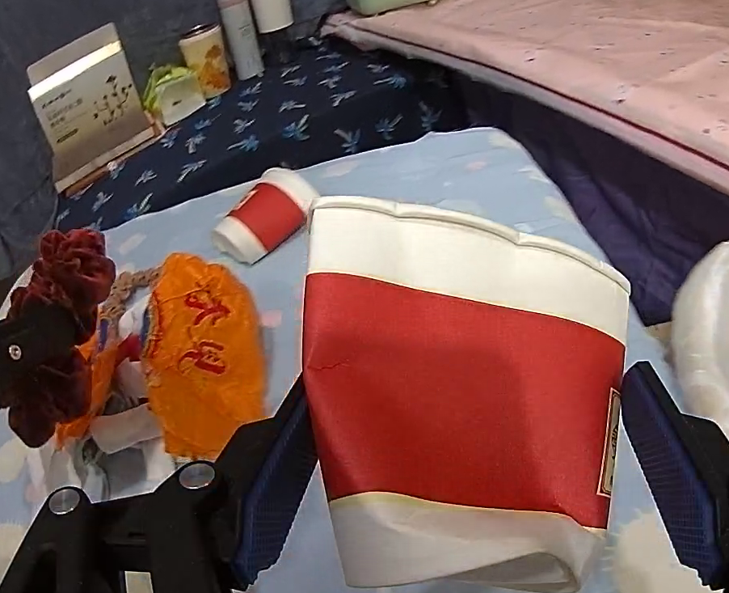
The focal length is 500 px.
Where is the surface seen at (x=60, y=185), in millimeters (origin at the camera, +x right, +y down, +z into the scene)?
(-542, -169, 742)

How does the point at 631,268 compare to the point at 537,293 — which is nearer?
the point at 537,293

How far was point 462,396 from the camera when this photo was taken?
0.099 metres

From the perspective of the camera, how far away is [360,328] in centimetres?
10.5

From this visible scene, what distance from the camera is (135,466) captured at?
1.032 feet

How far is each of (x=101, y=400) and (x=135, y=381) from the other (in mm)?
27

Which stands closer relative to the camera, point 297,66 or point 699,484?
point 699,484

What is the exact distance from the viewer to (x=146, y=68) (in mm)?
883

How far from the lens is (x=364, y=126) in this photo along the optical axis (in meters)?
0.782

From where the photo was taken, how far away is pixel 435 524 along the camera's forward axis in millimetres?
87

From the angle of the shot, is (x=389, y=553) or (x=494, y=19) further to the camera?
(x=494, y=19)

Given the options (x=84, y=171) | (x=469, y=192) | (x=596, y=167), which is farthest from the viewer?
(x=84, y=171)

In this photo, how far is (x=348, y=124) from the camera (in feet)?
2.513

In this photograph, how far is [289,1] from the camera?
912 mm

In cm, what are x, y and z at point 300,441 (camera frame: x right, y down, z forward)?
(-1.4, 3.0, 10.1)

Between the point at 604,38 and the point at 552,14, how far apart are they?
15.6cm

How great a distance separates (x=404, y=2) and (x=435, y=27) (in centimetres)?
20.1

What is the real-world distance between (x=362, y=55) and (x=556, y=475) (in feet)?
3.154

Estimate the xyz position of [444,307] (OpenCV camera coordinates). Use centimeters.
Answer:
(1.7, 0.2, 10.7)

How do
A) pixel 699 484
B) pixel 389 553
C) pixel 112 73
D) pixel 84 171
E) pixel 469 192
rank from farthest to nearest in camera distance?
pixel 112 73 > pixel 84 171 > pixel 469 192 > pixel 389 553 > pixel 699 484

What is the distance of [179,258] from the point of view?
1.023 ft

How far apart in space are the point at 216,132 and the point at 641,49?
0.665 meters
